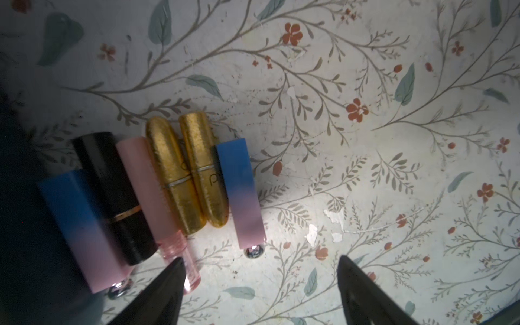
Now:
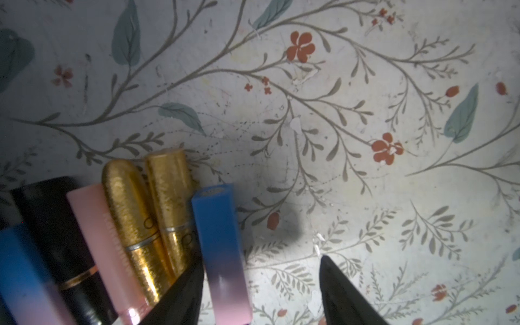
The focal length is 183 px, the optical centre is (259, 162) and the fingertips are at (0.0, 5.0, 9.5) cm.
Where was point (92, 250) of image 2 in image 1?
[137, 189]
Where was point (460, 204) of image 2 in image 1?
[410, 151]
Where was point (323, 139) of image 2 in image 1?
[311, 103]
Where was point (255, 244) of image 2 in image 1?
[264, 188]
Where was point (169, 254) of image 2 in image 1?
[200, 191]
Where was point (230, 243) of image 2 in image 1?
[248, 181]
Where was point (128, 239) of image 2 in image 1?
[167, 178]
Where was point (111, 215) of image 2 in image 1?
[154, 160]
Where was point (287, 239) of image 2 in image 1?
[288, 183]
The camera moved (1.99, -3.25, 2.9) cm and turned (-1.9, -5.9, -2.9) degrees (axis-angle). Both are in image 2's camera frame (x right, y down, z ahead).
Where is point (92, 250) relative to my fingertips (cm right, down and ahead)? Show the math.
Same point in image 1: (137, 189)
Lens distortion: small
Without the rotation = (137, 189) rotated by (1.9, 5.9, 2.9) degrees = (162, 176)
Parallax in y = 176 - 250 = -74 px
Pixels from centre = 176 - 162 = 14 px
Depth = (focal length * move down - pixels from centre * move ahead) / parallax = (183 * (-3.25) - 14 * 2.9) / (-74) = (-594.75 - 40.6) / (-74) = -635.35 / (-74) = 8.6 cm
Right of the camera ~ -7.9 cm
Down from the camera ~ 3.9 cm
From the fingertips = (right, down, depth) - fingertips = (-7.9, 3.9, 8.6) - (0.0, 5.0, 9.5) = (-7.9, -1.1, -0.9) cm
Would closing now pinch that exact spot? no
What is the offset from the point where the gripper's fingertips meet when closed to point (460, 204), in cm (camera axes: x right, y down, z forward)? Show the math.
Same point in image 1: (410, 151)
Lens distortion: small
Without the rotation = (410, 151) rotated by (1.9, 5.9, 2.9) degrees = (446, 152)
Parallax in y = 152 - 204 = -52 px
Pixels from centre = 152 - 162 = -10 px
Depth = (focal length * move down - pixels from centre * move ahead) / parallax = (183 * (-3.25) - (-10) * 2.9) / (-52) = (-594.75 - (-29)) / (-52) = -565.75 / (-52) = 10.9 cm
Right of the camera = (x - centre x) * depth / focal length = (460 - 259) * 10.9 / 183 = 12.0 cm
Down from the camera = (y - centre y) * depth / focal length = (204 - 162) * 10.9 / 183 = 2.5 cm
From the fingertips = (right, down, depth) - fingertips = (12.0, 2.5, 10.9) - (0.0, 5.0, 9.5) = (12.0, -2.5, 1.4) cm
Would closing now pinch that exact spot? no
